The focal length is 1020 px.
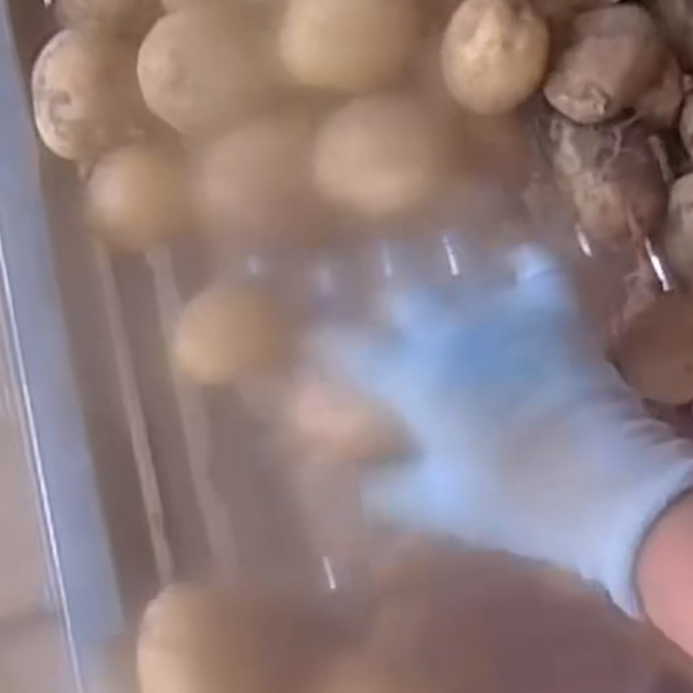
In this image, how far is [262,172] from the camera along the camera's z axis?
1.678 feet

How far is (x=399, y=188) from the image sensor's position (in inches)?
20.43

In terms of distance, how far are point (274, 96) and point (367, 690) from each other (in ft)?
0.923

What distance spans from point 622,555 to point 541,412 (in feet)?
0.181

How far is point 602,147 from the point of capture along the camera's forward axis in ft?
1.637

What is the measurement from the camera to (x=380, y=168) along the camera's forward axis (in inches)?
20.33

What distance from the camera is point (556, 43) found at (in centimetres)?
50.9

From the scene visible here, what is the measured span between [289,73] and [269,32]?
22mm

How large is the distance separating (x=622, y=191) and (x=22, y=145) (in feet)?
0.994

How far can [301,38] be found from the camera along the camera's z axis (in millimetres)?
497

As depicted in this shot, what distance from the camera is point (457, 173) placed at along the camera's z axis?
516 millimetres

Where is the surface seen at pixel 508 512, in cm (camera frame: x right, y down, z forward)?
(5.8, 5.8, 35.9)

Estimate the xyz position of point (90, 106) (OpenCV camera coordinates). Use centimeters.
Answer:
(-12.3, -11.7, 49.5)

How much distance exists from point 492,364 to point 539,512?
2.16 inches

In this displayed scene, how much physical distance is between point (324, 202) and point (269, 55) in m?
0.078

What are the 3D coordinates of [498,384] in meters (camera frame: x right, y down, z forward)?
(0.055, 0.013, 0.365)

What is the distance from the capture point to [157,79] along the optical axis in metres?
0.490

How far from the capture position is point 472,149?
0.513 meters
